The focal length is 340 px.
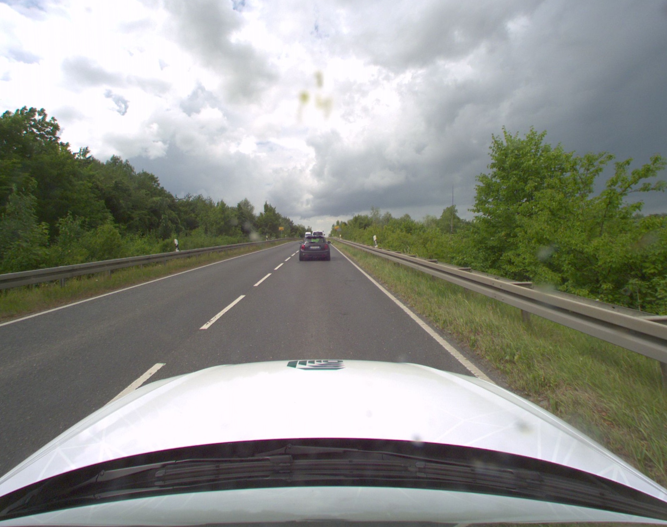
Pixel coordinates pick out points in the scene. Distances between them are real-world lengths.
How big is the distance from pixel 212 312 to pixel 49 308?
11.9 ft

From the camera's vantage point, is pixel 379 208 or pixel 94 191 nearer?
pixel 94 191

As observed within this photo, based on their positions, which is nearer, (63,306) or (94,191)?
(63,306)

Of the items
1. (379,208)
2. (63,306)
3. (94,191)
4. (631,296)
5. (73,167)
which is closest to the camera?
(631,296)

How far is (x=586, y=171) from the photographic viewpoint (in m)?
6.67

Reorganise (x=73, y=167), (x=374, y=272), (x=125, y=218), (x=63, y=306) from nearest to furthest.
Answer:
1. (x=63, y=306)
2. (x=374, y=272)
3. (x=73, y=167)
4. (x=125, y=218)

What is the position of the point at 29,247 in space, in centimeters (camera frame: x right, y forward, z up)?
(-930, 982, 47)

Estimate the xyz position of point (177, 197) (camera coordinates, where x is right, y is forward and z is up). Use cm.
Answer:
(-2326, 4857, 967)

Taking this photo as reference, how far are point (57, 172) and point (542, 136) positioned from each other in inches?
985

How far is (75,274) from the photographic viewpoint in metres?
8.71

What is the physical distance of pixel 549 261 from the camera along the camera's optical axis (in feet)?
28.6

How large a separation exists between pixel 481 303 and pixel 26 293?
9831 millimetres

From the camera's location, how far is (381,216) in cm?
7132

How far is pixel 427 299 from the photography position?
703cm

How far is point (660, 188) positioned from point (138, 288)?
39.1ft

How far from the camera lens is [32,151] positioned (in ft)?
60.0

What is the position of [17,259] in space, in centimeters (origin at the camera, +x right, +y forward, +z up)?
(-943, 959, 10)

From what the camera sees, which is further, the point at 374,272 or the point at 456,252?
the point at 374,272

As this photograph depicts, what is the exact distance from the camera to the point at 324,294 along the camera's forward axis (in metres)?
8.63

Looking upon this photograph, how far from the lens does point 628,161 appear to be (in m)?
6.53

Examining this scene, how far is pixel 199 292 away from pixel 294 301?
3.12 metres

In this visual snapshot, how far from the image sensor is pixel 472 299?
6697mm

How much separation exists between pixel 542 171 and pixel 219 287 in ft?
31.1
